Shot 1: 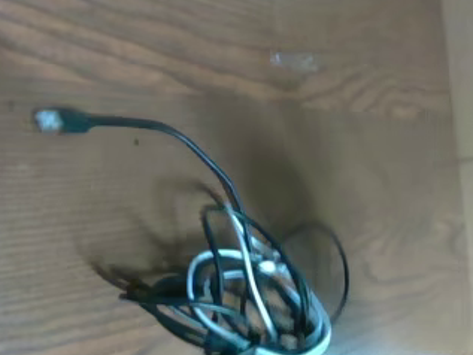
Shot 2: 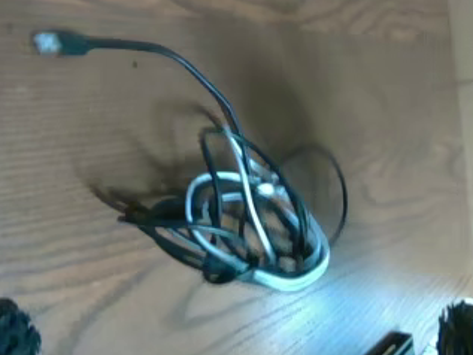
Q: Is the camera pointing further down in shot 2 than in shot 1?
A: yes
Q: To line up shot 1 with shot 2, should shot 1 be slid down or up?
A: up
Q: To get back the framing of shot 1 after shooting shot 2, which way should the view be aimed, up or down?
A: up
